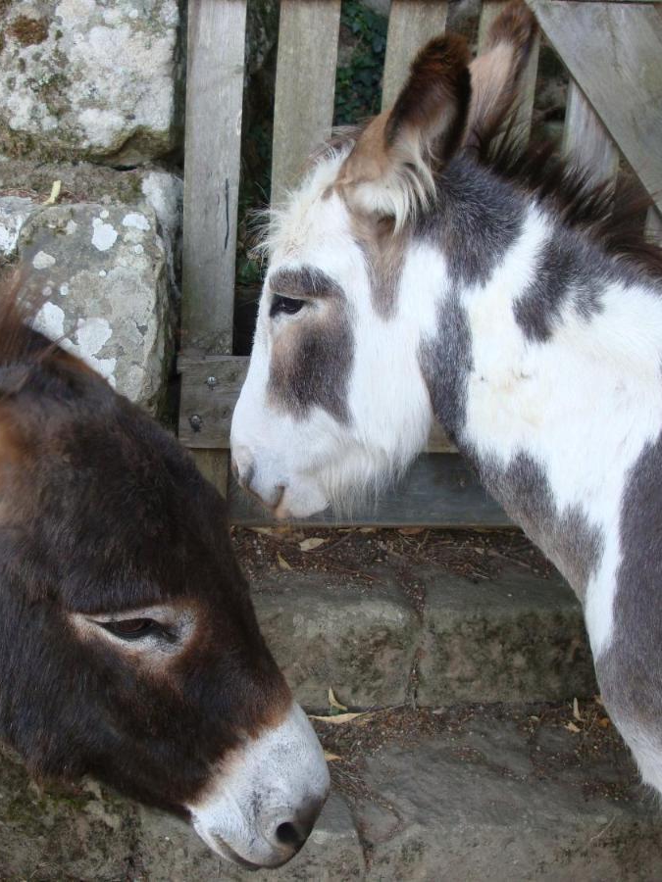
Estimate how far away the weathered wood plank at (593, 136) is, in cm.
302.9
